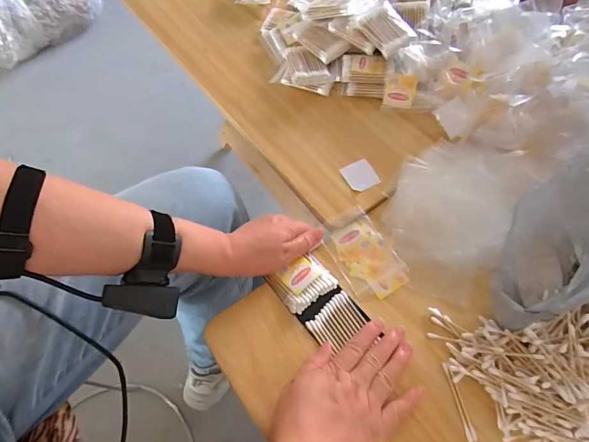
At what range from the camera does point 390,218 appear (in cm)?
47.4

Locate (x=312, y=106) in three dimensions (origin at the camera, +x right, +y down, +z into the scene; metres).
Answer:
(0.026, -0.166, 0.570)

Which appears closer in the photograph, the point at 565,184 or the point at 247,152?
the point at 565,184

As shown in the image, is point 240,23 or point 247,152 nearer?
point 240,23

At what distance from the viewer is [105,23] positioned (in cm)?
144.8

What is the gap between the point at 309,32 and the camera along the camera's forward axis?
0.576 meters

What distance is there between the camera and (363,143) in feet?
1.763

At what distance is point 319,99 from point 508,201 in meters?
0.288

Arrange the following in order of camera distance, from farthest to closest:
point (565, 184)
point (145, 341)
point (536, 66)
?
point (145, 341) > point (536, 66) > point (565, 184)

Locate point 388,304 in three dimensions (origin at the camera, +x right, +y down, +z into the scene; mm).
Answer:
(102, 91, 428)

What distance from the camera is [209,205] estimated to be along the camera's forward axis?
490mm

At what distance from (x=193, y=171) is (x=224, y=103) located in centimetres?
13.2

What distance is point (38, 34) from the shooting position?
4.315 feet

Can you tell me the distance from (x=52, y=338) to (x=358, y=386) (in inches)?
12.34

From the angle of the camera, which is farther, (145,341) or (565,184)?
(145,341)

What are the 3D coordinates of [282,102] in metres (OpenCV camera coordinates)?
(-0.018, -0.174, 0.576)

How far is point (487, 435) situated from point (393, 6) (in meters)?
0.550

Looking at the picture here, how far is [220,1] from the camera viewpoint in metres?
0.686

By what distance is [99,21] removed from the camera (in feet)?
4.761

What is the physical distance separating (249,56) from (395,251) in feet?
1.293

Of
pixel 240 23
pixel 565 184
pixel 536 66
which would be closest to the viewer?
pixel 565 184

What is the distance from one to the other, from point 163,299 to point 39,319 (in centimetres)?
14.1

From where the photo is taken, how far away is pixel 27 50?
1293mm
